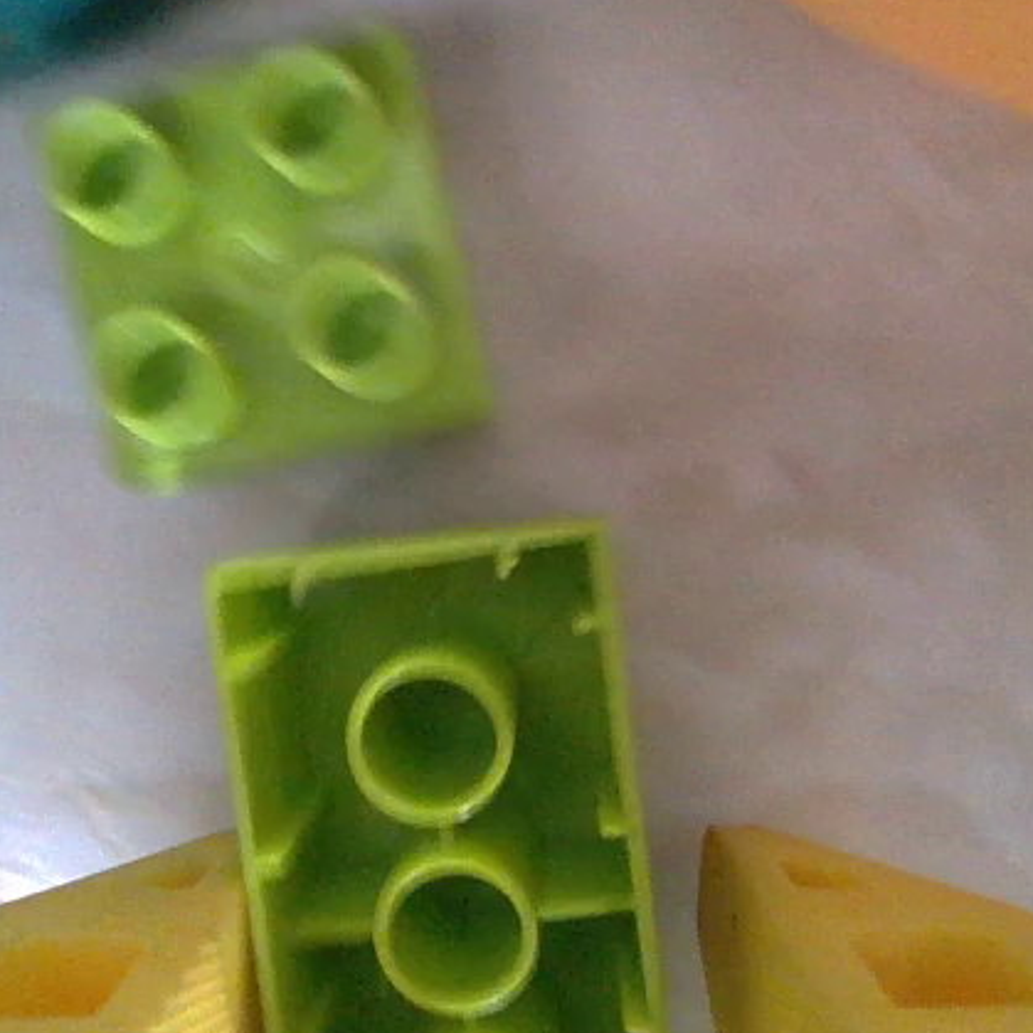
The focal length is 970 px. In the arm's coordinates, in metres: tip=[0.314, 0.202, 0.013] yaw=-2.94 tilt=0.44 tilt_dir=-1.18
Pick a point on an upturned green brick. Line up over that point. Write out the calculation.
Upturned green brick: pixel (432, 745)
Going straight down, the gripper lands at: (500, 874)
Error right in the image ~ -0.005 m
Error up in the image ~ 0.015 m
Image right, in the arm's axes = (cos(yaw), sin(yaw)) = (cos(-2.94), sin(-2.94)) = (-0.980, -0.200)
Image up, in the arm's axes = (-sin(yaw), cos(yaw)) = (0.200, -0.980)
Move = error right * image right + error up * image up = -0.005 * (-0.980, -0.200) + 0.015 * (0.200, -0.980) = (0.008, -0.014) m
New position = tip + move = (0.314, 0.202) + (0.008, -0.014) = (0.322, 0.188) m
Length of the move = sqrt(0.008**2 + (-0.014)**2) = 0.016 m
Lined up before moving (within 0.02 m)? 0.016 < 0.02, so yes
